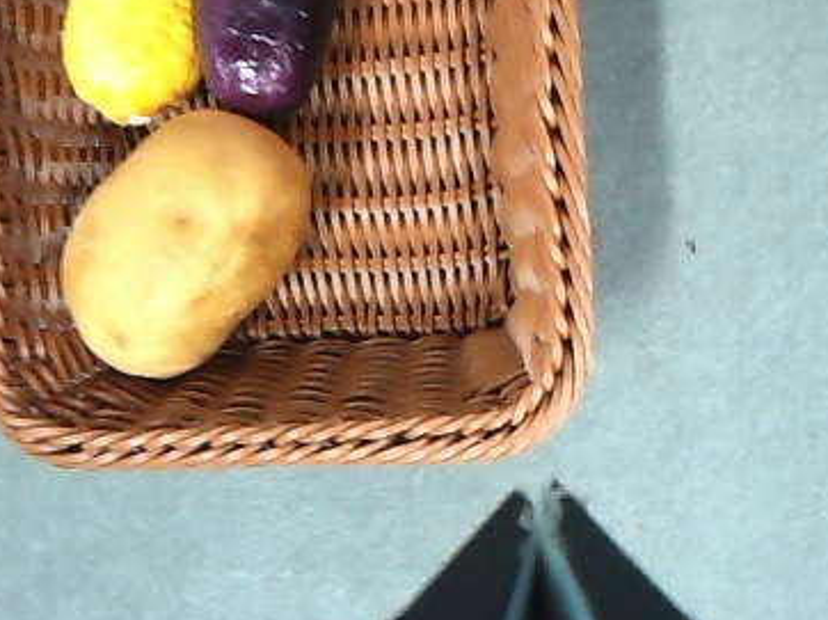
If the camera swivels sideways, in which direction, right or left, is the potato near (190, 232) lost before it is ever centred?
right
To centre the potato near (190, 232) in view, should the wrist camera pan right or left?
left
